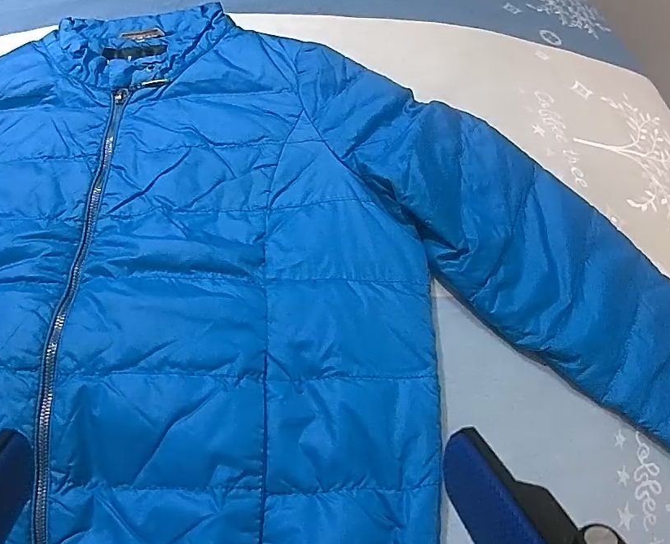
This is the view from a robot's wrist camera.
> Is the surface at 623,53 in front of the surface at 80,295, as seen from the camera? Answer in JSON.
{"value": false}
> Depth of the surface at 514,318 from the viewer in millimeters? No need to be exact. Answer in JSON.
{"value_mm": 332}
> The surface at 177,10 is how far from the surface at 61,488 in millimeters? No need to be exact. Answer in JSON.
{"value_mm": 465}
> which is nearer, the surface at 177,10 or the surface at 94,436
Answer in JSON.
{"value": "surface at 94,436"}
> how far away is the surface at 61,488 from the camera in this shot
Measure in millimeters. No need to be exact. Answer in JSON.
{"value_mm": 226}
